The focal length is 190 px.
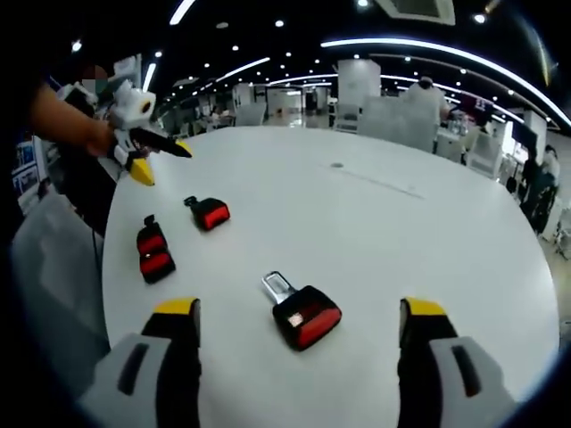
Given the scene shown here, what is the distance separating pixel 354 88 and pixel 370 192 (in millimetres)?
4804

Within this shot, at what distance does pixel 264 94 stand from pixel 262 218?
6.403 m

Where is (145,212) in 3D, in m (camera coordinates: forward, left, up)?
(0.349, 0.344, 0.015)

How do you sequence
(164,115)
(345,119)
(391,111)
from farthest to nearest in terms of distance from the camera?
(164,115) > (345,119) > (391,111)

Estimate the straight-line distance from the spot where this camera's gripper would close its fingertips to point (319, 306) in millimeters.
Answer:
30

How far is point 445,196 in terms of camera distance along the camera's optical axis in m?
0.359

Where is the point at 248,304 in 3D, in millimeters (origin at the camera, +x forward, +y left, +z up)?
(178, 45, -89)

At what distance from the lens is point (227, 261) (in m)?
0.230

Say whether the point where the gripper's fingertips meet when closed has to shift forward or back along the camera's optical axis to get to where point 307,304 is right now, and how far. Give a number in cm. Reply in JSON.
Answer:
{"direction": "forward", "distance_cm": 2.2}

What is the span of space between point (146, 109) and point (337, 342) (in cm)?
42.6

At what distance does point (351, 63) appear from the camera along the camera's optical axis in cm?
341.1

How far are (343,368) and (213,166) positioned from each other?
0.617 m

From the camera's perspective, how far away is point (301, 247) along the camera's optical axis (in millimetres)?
248

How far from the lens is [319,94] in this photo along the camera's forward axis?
5012 millimetres

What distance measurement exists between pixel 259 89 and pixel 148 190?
628.8 cm

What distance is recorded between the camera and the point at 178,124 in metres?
4.844

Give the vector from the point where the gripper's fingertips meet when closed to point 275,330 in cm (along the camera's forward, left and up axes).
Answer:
(2.9, 1.9, -4.3)

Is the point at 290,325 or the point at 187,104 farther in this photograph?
the point at 187,104

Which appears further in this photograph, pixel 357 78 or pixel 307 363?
pixel 357 78

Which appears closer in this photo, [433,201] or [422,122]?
[433,201]

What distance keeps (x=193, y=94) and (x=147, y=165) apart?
22.299 feet

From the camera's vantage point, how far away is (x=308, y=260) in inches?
8.96

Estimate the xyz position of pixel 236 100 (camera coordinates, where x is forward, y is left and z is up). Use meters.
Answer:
(5.003, 1.747, 3.805)

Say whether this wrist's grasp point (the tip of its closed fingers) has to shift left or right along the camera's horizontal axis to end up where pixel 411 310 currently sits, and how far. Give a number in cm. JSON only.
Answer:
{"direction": "right", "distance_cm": 6.0}

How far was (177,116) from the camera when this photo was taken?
4709 mm

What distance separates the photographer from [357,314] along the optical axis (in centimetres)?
16.3

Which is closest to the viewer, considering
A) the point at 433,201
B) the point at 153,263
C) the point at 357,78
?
the point at 153,263
